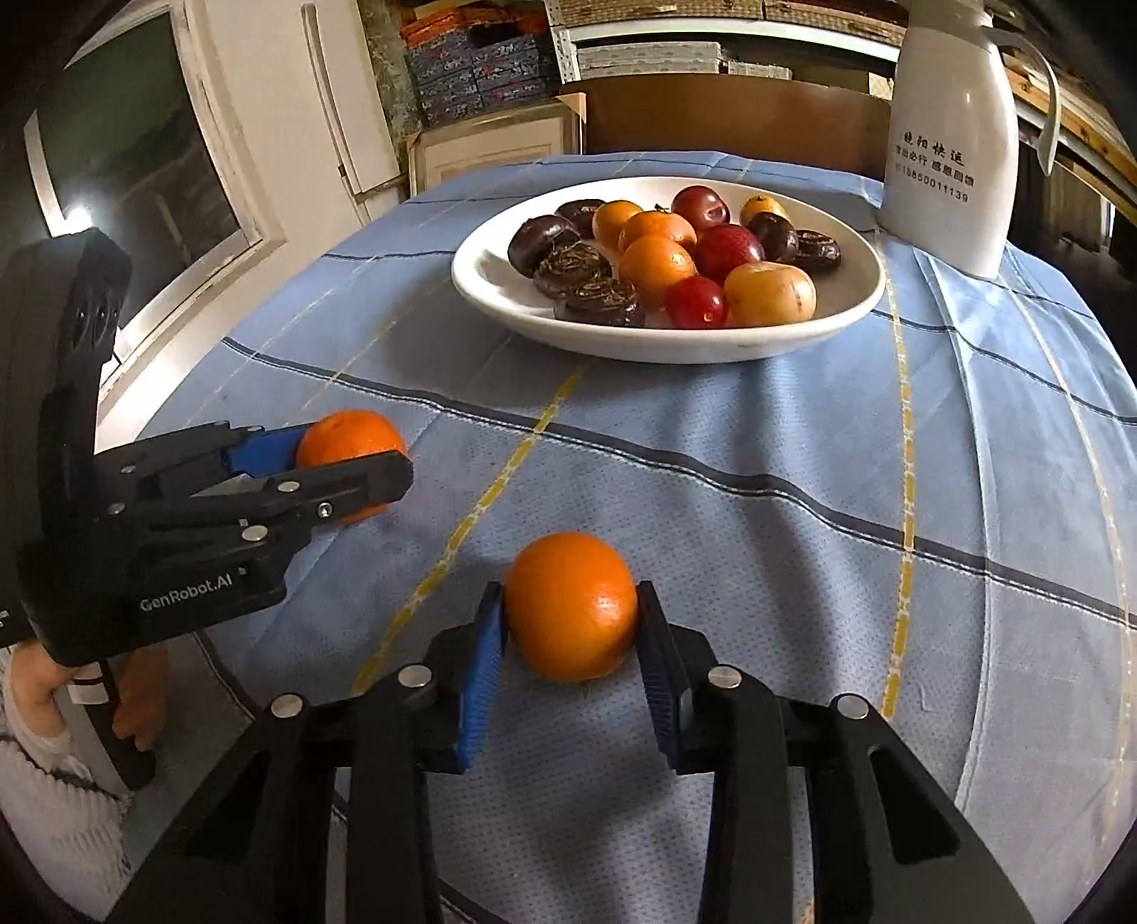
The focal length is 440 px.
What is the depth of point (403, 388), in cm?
22.0
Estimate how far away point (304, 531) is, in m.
0.111
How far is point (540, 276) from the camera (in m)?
0.218
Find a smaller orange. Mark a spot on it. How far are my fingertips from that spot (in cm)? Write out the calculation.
Where the fingertips would meet: at (575, 605), depth ≈ 12.9 cm
Smaller orange: at (572, 615), depth ≈ 10.0 cm
Forward = object depth - fingertip depth = 10.0 - 12.9 = -2.9 cm
Right of the fingertips ≈ -0.1 cm
Down from the fingertips ≈ -0.6 cm
Total distance = √(forward² + right² + down²) = √((-2.9)² + (-0.1)² + (-0.6)²) = 3.0 cm
